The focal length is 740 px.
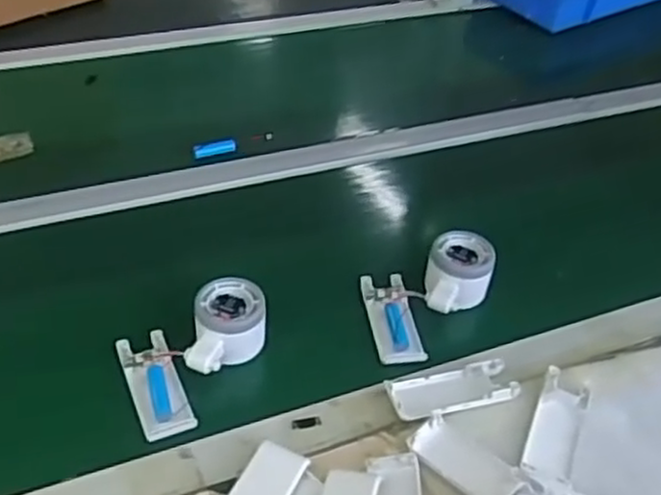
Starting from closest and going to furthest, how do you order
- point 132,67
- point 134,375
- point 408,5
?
1. point 134,375
2. point 132,67
3. point 408,5

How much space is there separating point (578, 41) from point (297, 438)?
0.903 meters

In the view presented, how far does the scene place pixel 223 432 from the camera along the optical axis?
577mm

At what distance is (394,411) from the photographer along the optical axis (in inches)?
23.67

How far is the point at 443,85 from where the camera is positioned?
1320 mm

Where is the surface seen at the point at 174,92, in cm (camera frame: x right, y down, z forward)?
(-21.4, -21.2, 100.8)

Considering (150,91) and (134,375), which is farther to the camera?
(150,91)

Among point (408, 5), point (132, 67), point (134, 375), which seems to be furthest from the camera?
point (408, 5)

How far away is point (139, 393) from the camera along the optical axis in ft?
1.962

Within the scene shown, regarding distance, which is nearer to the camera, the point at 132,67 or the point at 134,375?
the point at 134,375

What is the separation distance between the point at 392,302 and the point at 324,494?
207 mm

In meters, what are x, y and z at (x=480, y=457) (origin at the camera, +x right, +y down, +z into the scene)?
(0.111, 0.157, 0.556)

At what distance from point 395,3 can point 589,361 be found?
0.811 metres

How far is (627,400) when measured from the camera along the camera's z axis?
0.618 meters

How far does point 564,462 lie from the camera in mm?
568

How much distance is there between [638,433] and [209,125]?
2.230ft

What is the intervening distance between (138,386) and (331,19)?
86.7 cm

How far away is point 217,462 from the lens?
557 mm

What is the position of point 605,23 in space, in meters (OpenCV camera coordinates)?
(0.454, -0.371, 1.231)

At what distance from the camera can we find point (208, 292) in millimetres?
624

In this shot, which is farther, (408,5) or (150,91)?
(408,5)

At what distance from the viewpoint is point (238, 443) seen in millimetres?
571

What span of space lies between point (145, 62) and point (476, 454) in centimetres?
68.6
